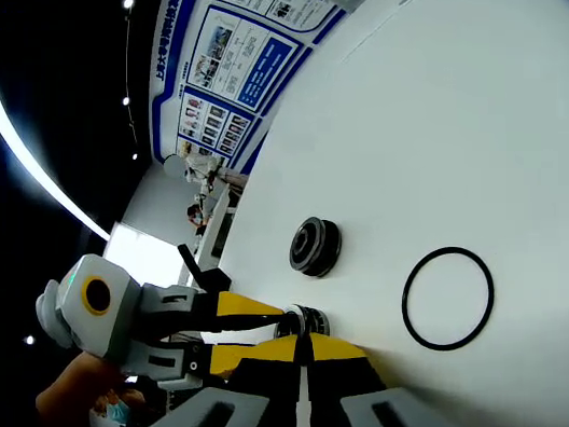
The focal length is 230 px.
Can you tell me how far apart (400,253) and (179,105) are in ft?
11.168

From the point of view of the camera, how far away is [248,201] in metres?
0.582

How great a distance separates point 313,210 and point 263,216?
0.580 feet

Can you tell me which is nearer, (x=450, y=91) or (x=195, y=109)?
(x=450, y=91)

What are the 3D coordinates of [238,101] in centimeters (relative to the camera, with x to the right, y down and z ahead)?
(-59.0, -139.2, 256.8)

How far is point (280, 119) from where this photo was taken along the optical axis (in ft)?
2.426

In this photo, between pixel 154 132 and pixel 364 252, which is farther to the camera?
pixel 154 132

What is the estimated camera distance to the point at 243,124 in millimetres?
2907

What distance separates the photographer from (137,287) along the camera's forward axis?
0.157 meters

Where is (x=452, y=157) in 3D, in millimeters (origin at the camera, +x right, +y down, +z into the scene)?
(85, -31, 92)

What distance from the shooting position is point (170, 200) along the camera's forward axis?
3.946 metres

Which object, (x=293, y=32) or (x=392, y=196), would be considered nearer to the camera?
(x=392, y=196)

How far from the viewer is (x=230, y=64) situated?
6.797ft

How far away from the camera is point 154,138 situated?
3427 millimetres

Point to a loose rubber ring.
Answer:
[404,299]

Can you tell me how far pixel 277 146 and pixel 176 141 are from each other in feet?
11.823

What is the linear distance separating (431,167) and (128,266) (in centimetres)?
432.8

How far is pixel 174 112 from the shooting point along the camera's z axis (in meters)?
2.853

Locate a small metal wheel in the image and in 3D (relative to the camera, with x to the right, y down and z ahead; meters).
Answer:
(305, 320), at (0.012, 0.063, 0.124)
